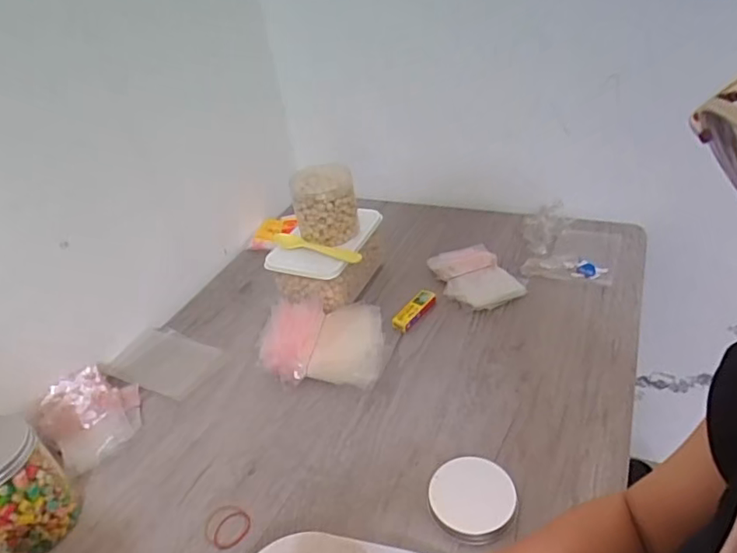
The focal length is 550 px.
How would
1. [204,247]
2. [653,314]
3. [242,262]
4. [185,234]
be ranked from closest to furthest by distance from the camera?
[185,234] < [204,247] < [242,262] < [653,314]

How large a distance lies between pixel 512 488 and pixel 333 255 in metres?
0.417

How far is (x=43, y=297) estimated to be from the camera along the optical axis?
77.6 cm

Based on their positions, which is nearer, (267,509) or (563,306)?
(267,509)

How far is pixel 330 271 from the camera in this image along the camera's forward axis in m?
0.824

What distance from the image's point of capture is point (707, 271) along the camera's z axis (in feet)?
3.673

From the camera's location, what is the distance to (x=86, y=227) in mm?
727

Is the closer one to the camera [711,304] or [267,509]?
[267,509]

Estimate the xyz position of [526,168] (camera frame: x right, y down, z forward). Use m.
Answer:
(0.304, -0.207, 1.050)

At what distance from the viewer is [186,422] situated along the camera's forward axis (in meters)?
0.735

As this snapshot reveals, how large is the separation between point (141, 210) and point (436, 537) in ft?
1.817

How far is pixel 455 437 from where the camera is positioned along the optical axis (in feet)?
2.164

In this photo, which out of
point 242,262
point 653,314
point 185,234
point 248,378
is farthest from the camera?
point 653,314

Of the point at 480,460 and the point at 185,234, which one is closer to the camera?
the point at 480,460

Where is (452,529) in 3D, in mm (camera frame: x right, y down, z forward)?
(85, 257, 554)

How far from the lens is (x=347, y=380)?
735 mm

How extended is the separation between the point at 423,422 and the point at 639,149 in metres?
0.721

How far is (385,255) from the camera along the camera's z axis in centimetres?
99.9

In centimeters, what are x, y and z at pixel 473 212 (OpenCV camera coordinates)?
(21.7, -13.2, 112.6)

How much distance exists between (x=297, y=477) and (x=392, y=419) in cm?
13.7

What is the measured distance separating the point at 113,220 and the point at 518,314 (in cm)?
59.6

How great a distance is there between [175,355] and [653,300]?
37.54 inches

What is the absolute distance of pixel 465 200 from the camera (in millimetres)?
1107
